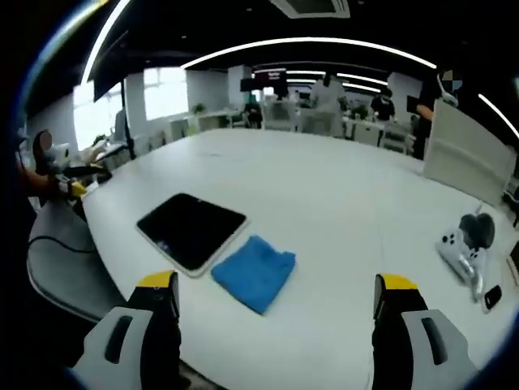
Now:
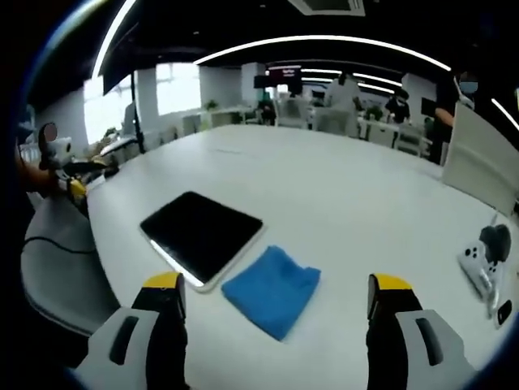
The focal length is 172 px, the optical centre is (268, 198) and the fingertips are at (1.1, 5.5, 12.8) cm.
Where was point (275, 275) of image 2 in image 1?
[257, 260]
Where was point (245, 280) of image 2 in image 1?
[231, 265]
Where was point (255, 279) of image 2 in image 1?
[240, 264]
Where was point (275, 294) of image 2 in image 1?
[256, 276]
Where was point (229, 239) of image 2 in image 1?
[216, 232]
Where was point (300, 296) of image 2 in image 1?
[278, 276]
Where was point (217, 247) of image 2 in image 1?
[206, 239]
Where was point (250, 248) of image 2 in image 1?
[235, 238]
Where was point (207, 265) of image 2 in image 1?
[197, 254]
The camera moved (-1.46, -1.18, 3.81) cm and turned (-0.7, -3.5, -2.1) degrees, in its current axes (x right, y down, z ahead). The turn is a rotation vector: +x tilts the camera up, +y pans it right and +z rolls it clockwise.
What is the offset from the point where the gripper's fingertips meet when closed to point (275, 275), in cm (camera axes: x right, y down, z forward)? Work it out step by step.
In image 1: (257, 260)
Lens distortion: too large to triangulate
Depth ≈ 20.5 cm
Right of the camera ≈ 0.9 cm
Down from the camera ≈ 9.8 cm
From the fingertips = (right, down, depth) − fingertips = (0.9, 9.8, 20.5) − (1.1, 5.5, 12.8) = (-0.2, 4.3, 7.7) cm
Between the fingers? no
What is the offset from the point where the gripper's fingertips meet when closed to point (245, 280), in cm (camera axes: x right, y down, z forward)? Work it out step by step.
In image 1: (231, 265)
Lens distortion: too large to triangulate
Depth ≈ 19.7 cm
Right of the camera ≈ -2.9 cm
Down from the camera ≈ 10.3 cm
From the fingertips = (right, down, depth) − fingertips = (-2.9, 10.3, 19.7) − (1.1, 5.5, 12.8) = (-4.0, 4.8, 6.9) cm
Between the fingers? no
